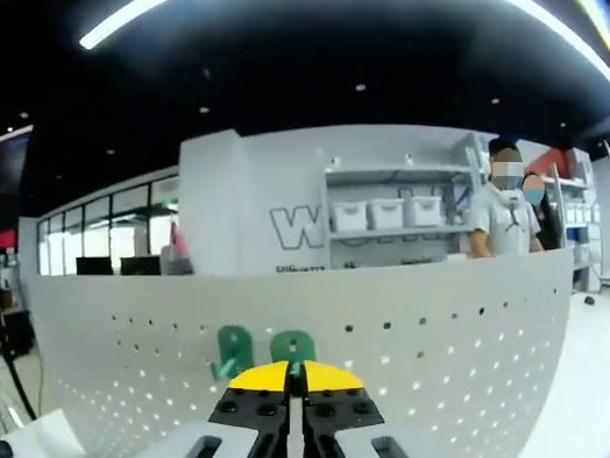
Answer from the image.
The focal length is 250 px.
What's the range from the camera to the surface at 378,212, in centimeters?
Looks like 201.7cm.
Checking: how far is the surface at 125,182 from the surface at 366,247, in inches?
Around 162.0in.
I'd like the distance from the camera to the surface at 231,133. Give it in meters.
2.728m, roughly.
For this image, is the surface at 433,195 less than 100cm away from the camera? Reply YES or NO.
NO
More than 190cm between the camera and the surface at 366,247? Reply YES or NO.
YES
